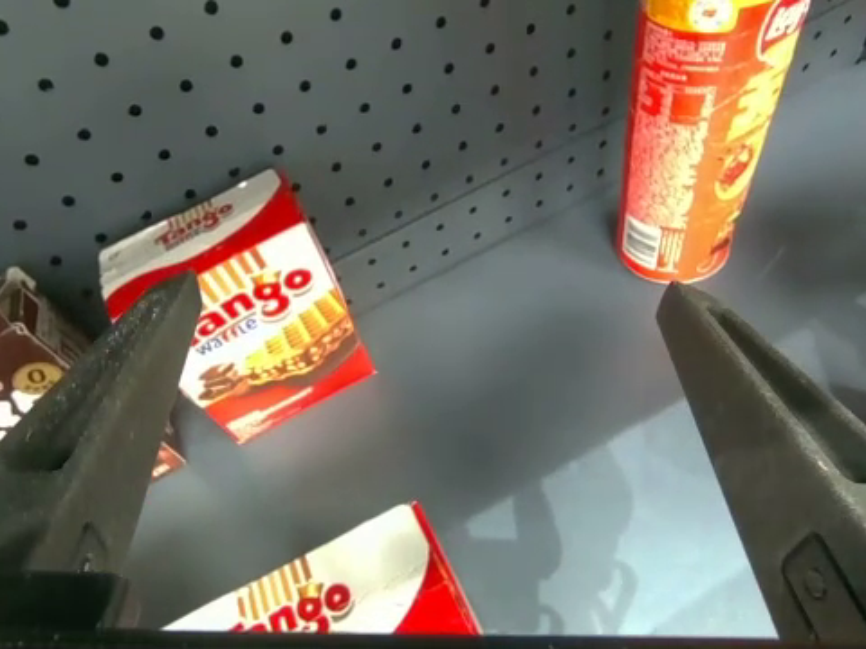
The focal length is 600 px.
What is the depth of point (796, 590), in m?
0.078
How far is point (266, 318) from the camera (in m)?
0.308
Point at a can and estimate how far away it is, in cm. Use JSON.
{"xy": [713, 44], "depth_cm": 24.5}
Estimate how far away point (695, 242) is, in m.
0.334
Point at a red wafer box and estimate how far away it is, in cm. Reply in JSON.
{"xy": [372, 585], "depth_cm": 16.0}
